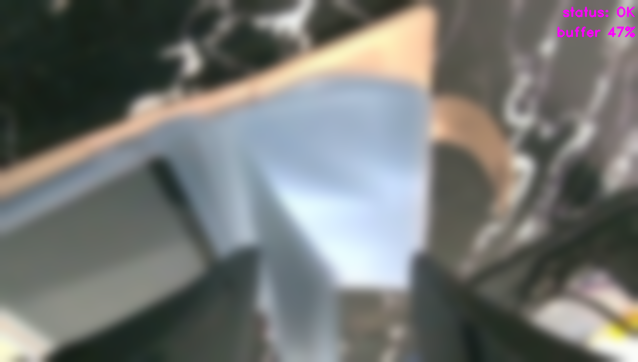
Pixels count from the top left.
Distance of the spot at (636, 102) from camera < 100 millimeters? No
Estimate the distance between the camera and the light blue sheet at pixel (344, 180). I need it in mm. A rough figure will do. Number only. 155
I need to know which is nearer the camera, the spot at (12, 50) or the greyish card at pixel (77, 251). spot at (12, 50)
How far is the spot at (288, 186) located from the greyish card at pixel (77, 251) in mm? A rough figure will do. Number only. 60
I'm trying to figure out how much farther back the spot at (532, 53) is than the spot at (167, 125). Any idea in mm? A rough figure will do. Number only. 63
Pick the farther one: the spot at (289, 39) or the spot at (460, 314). spot at (289, 39)
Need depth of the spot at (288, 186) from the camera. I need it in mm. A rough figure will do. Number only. 151
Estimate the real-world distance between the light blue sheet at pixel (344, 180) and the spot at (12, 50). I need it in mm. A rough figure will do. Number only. 90
